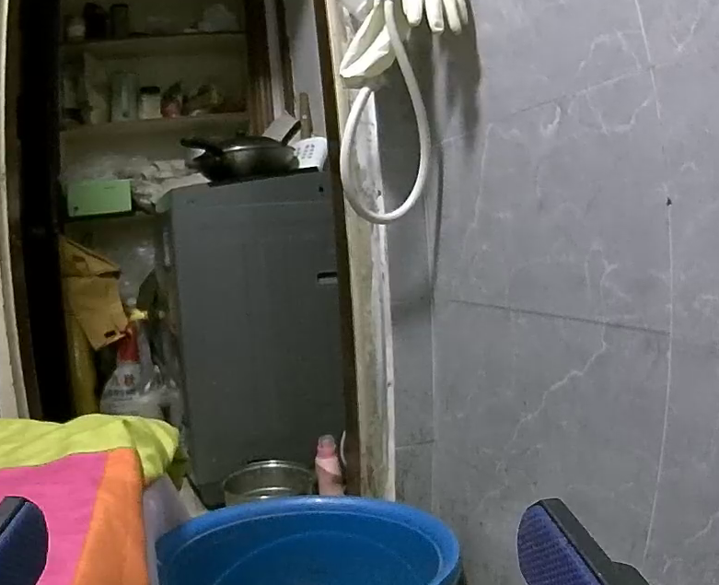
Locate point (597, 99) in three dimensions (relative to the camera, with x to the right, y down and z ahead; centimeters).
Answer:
(30.0, -24.1, 63.3)

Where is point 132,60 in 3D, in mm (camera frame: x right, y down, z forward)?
(-908, -988, 2081)

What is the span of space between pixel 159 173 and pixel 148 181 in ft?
0.201

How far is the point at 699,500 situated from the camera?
507 millimetres

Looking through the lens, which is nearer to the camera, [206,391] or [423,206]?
[423,206]

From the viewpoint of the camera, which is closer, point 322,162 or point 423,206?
point 423,206

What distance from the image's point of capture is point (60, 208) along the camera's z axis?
1848mm

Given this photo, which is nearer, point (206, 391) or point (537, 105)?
point (537, 105)

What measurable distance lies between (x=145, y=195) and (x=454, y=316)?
1462 millimetres

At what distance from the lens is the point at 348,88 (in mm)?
1052

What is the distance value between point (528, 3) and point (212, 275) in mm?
951

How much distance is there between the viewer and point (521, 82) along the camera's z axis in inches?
30.33

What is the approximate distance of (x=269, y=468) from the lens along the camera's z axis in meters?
1.340

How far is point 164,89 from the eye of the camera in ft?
7.013

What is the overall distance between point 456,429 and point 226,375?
0.606m

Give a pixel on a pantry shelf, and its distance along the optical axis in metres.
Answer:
(153, 46), 2.110 metres

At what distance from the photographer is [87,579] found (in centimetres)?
26.2

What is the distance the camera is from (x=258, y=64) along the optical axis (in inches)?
86.55

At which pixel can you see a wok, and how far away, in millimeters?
[245, 152], 1571 millimeters
